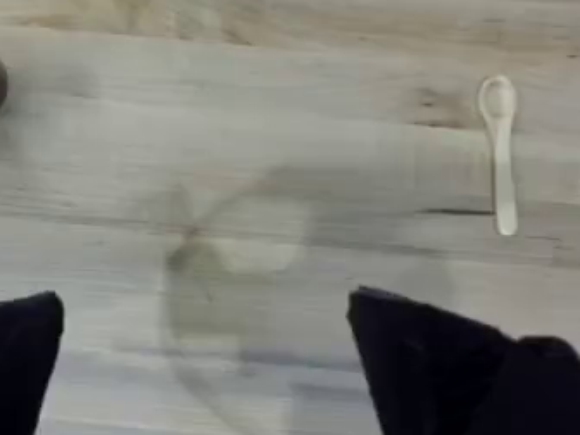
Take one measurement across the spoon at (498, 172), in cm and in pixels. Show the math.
Real size ≈ 10.8 cm
Opposite edges: (498, 76), (498, 230)
Size in the image = 230 - 76 = 154 px
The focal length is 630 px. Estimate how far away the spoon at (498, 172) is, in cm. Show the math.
Depth = focal length × real size / size in the image = 630 × 10.8 / 154 = 44.2 cm
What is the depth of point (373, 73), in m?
0.443
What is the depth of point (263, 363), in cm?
45.9
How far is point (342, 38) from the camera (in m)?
0.442
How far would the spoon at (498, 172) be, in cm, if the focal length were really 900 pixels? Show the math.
Depth = focal length × real size / size in the image = 900 × 10.8 / 154 = 63.1 cm
